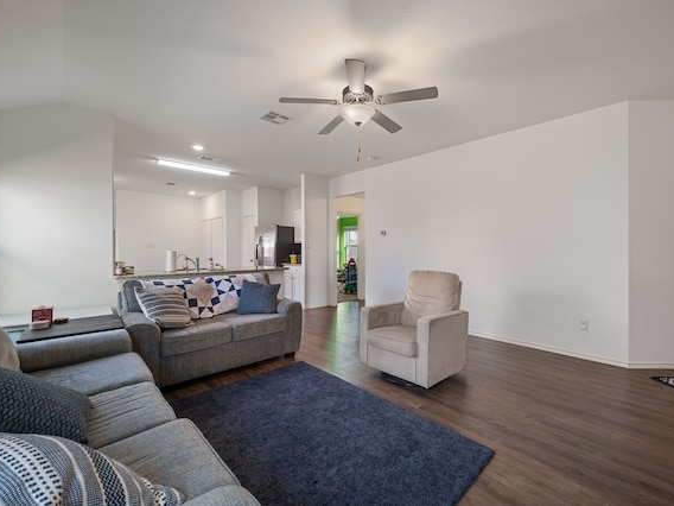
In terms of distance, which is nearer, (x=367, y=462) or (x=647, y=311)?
(x=367, y=462)

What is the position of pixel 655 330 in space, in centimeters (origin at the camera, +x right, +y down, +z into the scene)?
(323, 79, 296)

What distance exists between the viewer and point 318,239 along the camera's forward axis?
6.19m

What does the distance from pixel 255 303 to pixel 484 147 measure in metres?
3.56

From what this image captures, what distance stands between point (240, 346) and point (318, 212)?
3701 mm

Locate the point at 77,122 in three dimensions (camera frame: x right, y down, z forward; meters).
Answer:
(-2.77, -1.39, 3.32)

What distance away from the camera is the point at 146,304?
110 inches

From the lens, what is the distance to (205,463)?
3.63 feet

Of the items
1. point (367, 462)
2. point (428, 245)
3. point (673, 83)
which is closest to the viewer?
point (367, 462)

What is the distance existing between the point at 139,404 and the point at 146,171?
5774 mm

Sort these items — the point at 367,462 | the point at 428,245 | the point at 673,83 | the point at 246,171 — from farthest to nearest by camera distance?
the point at 246,171, the point at 428,245, the point at 673,83, the point at 367,462

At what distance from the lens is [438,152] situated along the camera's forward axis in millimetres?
4546

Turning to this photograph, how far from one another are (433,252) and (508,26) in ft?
10.0

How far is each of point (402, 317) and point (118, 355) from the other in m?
2.48

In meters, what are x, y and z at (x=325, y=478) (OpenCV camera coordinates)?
(-0.06, 1.20, 1.61)

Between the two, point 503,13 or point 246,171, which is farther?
point 246,171

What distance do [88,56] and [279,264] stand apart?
4649 mm

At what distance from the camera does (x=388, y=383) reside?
276cm

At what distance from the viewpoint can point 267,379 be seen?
2.83 m

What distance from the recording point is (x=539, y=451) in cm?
178

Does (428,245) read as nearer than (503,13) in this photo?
No

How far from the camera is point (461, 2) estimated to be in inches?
70.6

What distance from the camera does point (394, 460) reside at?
1.73 m
